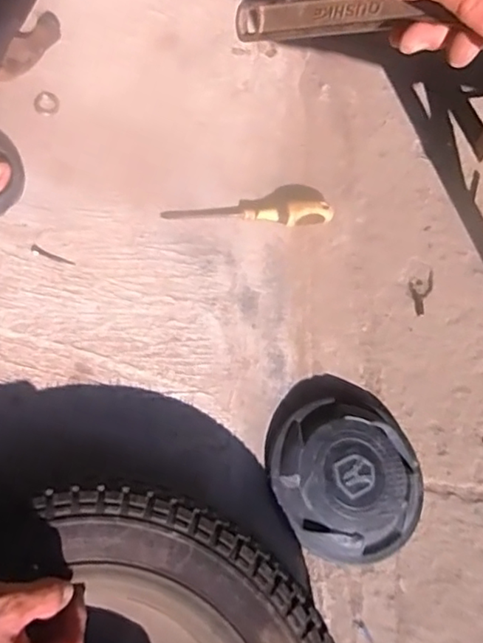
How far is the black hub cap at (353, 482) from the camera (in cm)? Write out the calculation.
Edge pixels: (339, 378), (339, 565)
Real span ~ 19.7 cm
Span in the image = 565 - 378 = 187 px
Focal length ~ 570 px
Distance = focal length * real span / span in the image = 570 * 19.7 / 187 = 60.0 cm
